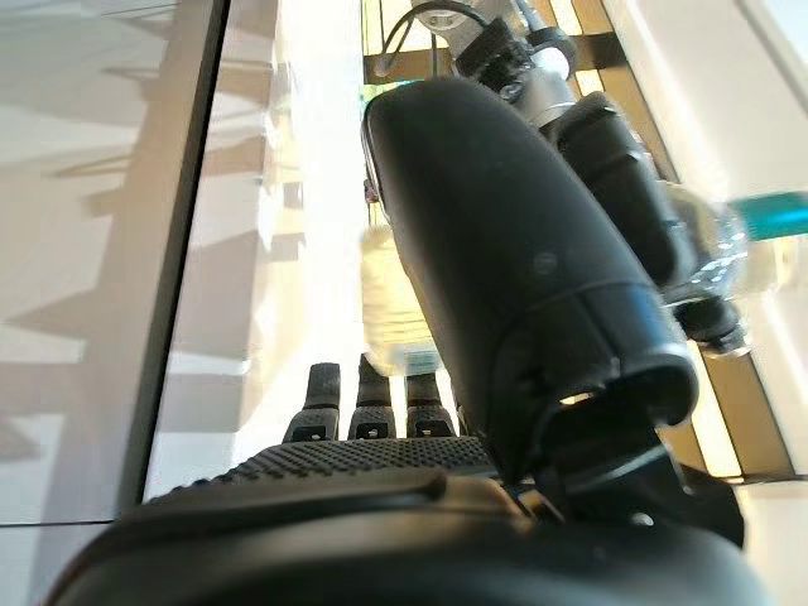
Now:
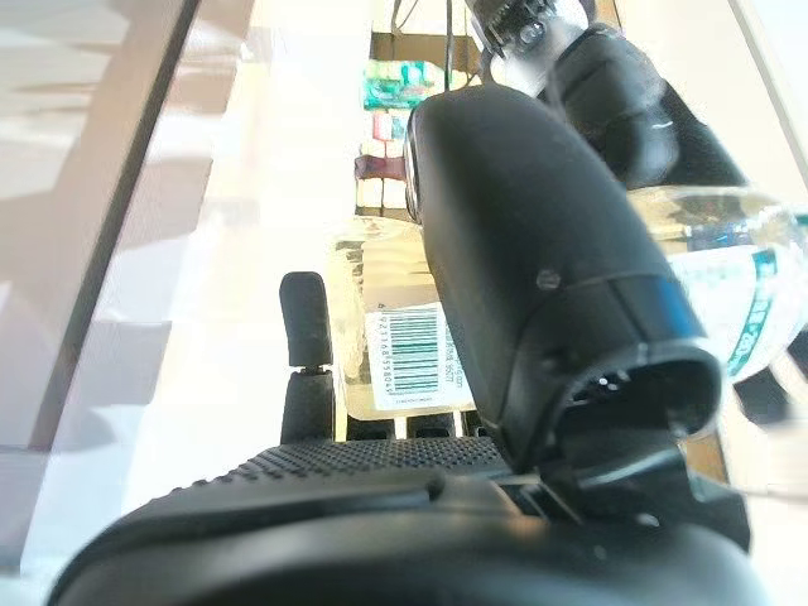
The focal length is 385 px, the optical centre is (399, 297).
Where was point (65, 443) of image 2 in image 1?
hidden
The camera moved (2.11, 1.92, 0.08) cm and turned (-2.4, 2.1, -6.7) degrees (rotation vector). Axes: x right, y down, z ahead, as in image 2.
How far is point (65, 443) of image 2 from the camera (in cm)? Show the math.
Match in image 1: hidden, so can't triangulate
Estimated depth ≈ 18.7 cm
